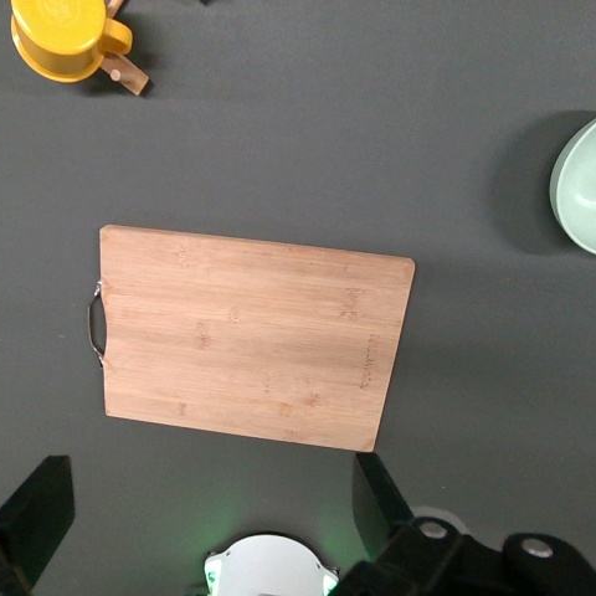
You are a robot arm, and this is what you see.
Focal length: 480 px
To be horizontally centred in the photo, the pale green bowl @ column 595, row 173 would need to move left.
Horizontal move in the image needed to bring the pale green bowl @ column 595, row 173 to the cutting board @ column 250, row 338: left.
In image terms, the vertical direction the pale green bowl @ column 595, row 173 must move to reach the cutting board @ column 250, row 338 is down.
